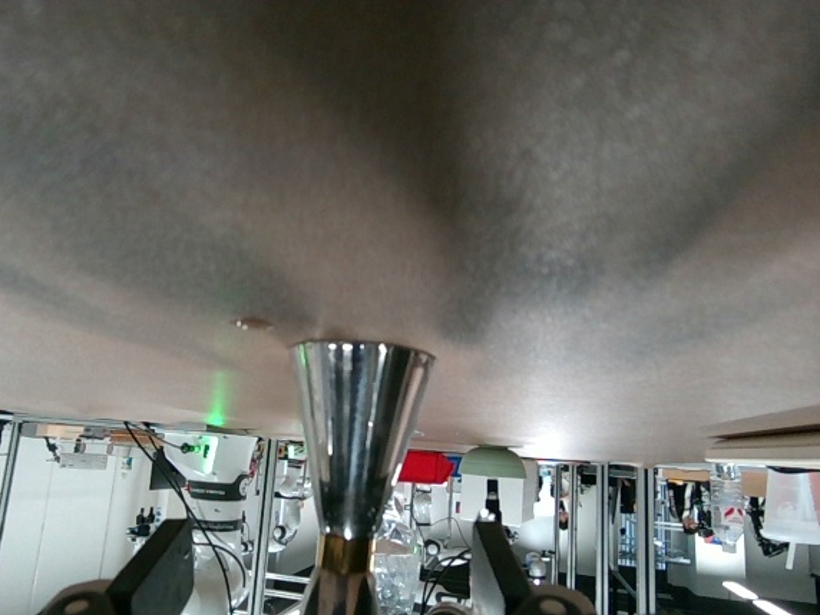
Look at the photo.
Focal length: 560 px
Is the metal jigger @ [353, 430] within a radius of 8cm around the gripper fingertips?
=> yes
